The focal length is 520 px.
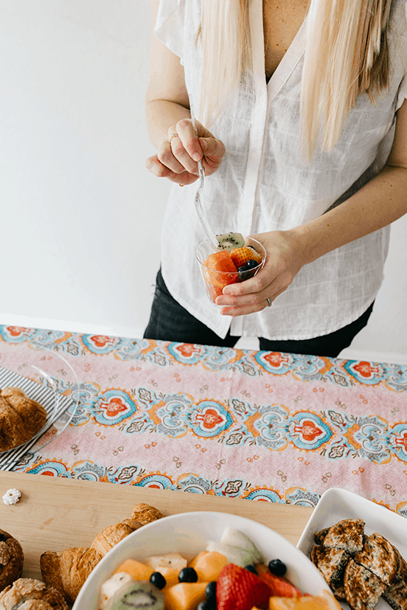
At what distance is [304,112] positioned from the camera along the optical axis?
3.03ft

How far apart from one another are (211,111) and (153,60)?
0.26 meters

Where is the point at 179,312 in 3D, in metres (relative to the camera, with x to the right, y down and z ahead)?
(-0.06, 0.02, 1.24)

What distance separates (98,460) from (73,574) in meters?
0.22

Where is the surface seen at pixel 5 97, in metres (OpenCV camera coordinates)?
(-0.64, -0.67, 1.68)

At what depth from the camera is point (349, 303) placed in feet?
3.88

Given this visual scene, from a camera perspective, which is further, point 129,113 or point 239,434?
point 129,113

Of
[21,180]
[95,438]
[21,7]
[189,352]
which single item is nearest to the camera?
[95,438]

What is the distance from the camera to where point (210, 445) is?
34.8 inches

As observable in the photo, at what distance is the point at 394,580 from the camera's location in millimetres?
638

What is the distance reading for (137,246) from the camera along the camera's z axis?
197cm

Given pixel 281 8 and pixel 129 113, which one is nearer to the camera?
pixel 281 8

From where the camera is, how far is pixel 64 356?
1045 mm

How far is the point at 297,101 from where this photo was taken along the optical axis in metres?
0.95

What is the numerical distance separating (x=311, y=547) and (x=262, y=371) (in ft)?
1.27

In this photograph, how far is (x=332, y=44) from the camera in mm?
859

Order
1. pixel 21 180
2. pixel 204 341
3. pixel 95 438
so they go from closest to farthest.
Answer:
pixel 95 438 → pixel 204 341 → pixel 21 180

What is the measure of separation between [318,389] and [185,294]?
397 millimetres

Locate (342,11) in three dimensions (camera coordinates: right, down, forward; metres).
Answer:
(0.22, -0.47, 0.82)

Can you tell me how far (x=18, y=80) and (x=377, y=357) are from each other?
5.58 ft

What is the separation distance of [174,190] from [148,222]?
2.06 feet

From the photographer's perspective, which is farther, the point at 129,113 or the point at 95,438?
the point at 129,113

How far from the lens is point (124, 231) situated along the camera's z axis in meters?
1.93
